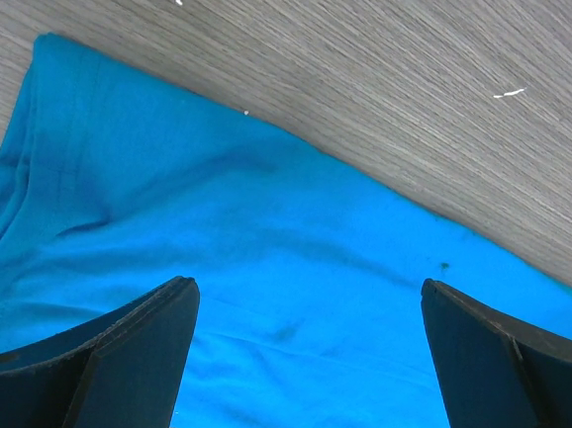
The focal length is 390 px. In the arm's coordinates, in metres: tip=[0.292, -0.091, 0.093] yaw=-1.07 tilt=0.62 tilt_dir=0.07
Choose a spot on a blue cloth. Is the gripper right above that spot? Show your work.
Blue cloth: at (137, 183)
Where the gripper would land: (270, 230)
Gap right in the picture ~ -0.066 m
Gap up in the picture ~ 0.029 m
Picture right, in the arm's axes = (cos(yaw), sin(yaw)) = (cos(-1.07), sin(-1.07)) = (0.480, -0.877)
Picture up, in the arm's axes = (-sin(yaw), cos(yaw)) = (0.877, 0.480)
Move = gap right * picture right + gap up * picture up = -0.066 * (0.480, -0.877) + 0.029 * (0.877, 0.480) = (-0.006, 0.072) m
Target = tip + move = (0.292, -0.091) + (-0.006, 0.072) = (0.286, -0.019) m
Distance to move = sqrt((-0.006)**2 + 0.072**2) = 0.072 m
Lined up (within 0.02 m)? 0.072 >= 0.02, so no
